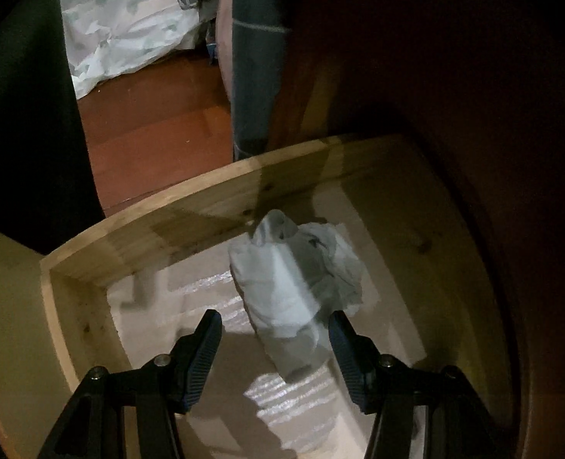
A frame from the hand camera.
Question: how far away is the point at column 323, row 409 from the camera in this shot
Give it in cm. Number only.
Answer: 14.3

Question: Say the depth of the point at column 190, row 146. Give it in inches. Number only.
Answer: 21.1

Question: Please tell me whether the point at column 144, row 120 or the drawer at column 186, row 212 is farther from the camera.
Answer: point at column 144, row 120

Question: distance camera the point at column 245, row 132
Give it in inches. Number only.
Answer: 7.3

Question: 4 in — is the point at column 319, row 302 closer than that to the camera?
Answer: no

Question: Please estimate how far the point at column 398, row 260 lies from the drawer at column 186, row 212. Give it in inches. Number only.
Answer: 7.0

